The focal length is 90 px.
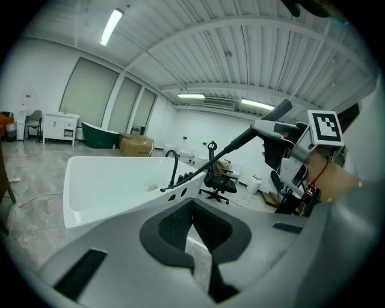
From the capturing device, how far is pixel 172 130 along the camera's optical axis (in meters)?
5.06

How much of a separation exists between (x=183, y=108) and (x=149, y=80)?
208.3 centimetres

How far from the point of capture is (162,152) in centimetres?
455.1

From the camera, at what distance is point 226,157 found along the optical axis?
3.69m

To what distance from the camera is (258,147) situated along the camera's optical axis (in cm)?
309.7

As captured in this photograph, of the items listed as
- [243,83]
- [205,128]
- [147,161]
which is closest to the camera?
[147,161]

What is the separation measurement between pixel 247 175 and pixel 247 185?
1.560 feet

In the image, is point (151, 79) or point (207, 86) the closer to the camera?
point (207, 86)

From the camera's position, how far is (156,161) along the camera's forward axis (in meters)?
1.33

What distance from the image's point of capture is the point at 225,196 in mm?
2082

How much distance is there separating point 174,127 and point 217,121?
8.033 ft

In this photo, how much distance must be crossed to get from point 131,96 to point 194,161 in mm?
3897

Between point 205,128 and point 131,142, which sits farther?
point 205,128

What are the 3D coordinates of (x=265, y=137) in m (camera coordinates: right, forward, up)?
(0.158, 0.161, 0.035)

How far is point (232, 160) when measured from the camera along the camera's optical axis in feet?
11.64

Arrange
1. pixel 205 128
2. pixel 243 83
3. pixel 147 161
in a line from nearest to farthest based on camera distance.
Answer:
pixel 147 161, pixel 243 83, pixel 205 128

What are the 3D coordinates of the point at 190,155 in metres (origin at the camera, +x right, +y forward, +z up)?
(-0.085, 4.220, -0.081)

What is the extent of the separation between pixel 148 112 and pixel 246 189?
205.54 inches

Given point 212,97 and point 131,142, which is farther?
point 212,97

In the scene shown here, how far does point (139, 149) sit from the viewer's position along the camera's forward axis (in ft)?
7.83

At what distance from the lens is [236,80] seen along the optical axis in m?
1.93

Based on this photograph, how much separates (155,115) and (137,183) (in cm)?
379.3

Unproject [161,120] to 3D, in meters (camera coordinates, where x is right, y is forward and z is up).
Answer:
(-1.563, 4.351, 1.695)
